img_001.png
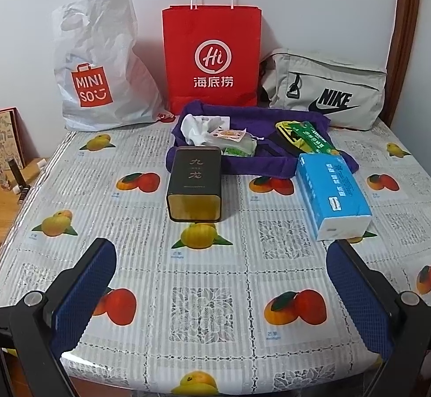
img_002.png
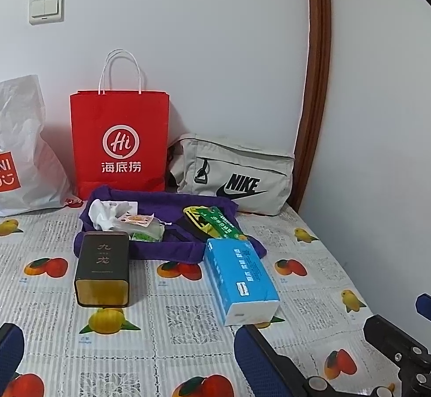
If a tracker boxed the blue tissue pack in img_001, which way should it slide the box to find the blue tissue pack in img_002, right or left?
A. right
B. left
B
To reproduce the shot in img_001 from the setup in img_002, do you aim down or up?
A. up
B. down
B
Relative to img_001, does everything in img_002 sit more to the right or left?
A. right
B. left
B
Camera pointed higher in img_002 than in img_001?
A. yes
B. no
A
